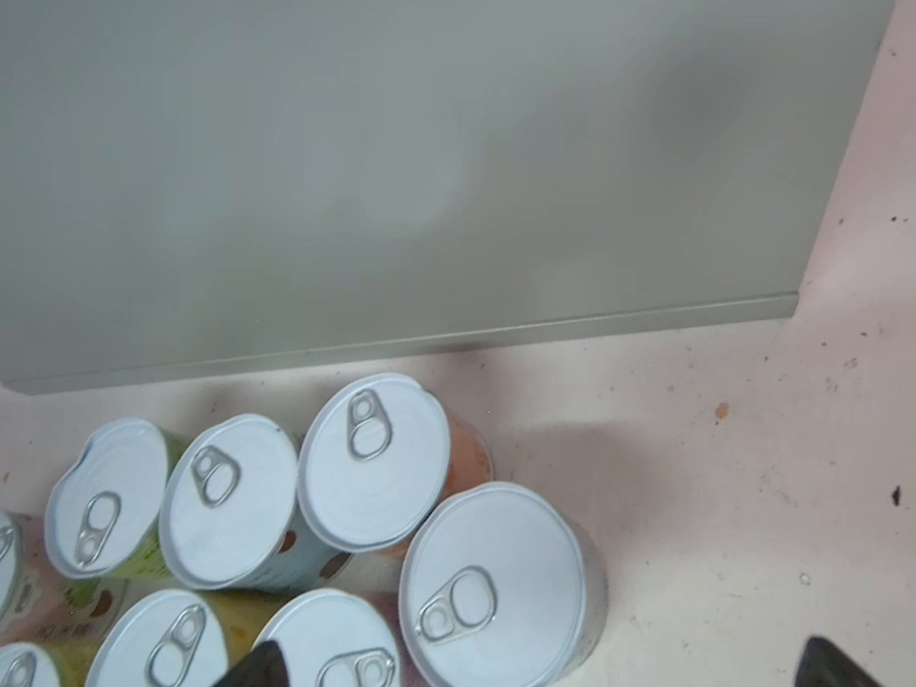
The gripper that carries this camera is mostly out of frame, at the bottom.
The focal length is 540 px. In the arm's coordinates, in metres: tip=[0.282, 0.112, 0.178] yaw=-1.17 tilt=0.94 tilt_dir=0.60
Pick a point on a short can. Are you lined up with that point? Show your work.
Short can: pixel (497, 555)
Where the gripper would land if lowered straight down: (627, 647)
Gap right in the picture ≈ -0.041 m
Gap up in the picture ≈ 0.031 m
Picture right, in the arm's axes = (cos(yaw), sin(yaw)) = (cos(-1.17), sin(-1.17)) = (0.390, -0.921)
Picture up, in the arm's axes = (-sin(yaw), cos(yaw)) = (0.921, 0.390)
Move = gap right × picture right + gap up × picture up = -0.041 × (0.390, -0.921) + 0.031 × (0.921, 0.390) = (0.013, 0.050) m
Target = tip + move = (0.282, 0.112) + (0.013, 0.050) = (0.295, 0.162) m
Distance to move = √(0.013² + 0.050²) = 0.052 m
Lined up (within 0.02 m)? 0.052 ≥ 0.02, so no
